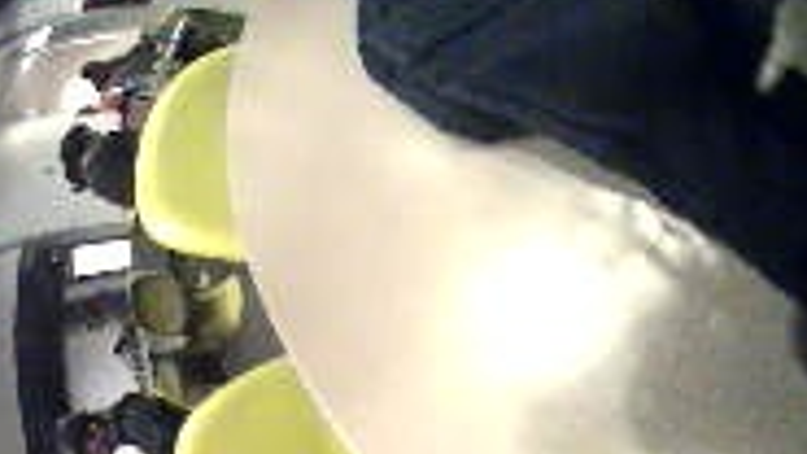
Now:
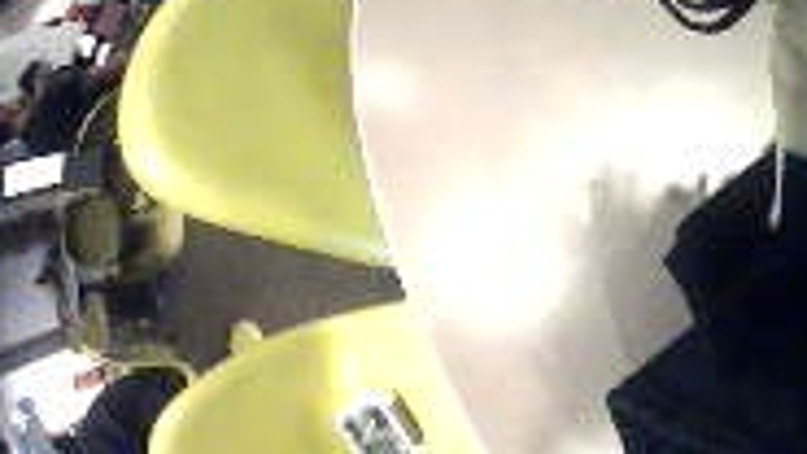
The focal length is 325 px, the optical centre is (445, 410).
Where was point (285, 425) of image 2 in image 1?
[295, 437]
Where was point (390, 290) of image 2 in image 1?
hidden
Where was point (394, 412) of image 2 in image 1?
hidden
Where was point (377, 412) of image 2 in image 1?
hidden
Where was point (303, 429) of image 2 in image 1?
[312, 443]
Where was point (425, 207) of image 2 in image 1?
[252, 185]
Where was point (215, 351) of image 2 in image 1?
hidden
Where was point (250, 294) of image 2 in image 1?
hidden
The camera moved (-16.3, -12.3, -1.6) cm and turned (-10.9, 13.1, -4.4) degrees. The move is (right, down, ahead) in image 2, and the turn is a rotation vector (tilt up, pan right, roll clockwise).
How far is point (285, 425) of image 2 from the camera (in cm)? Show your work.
Match in image 1: (295, 437)
Lens distortion: too large to triangulate
Estimated depth ≈ 60.3 cm
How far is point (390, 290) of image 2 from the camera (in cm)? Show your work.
Match in image 1: hidden, so can't triangulate
Estimated depth ≈ 111.3 cm
